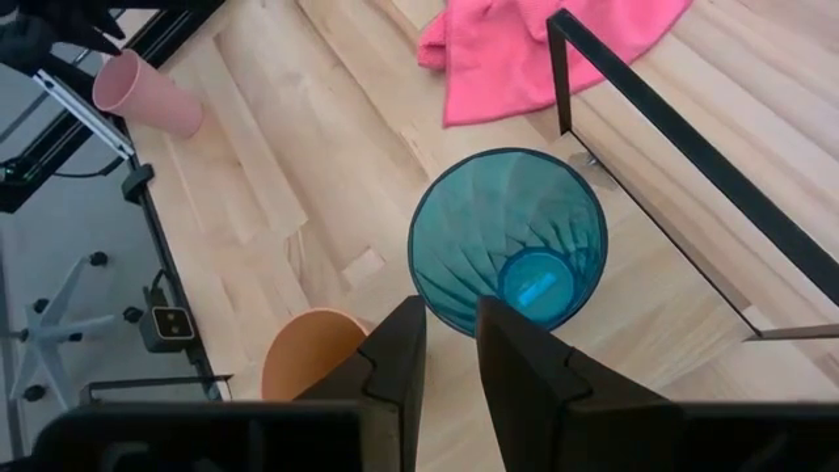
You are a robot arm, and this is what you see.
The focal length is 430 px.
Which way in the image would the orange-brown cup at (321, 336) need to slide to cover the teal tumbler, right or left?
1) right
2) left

1

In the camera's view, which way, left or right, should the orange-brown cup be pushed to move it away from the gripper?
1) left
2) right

1

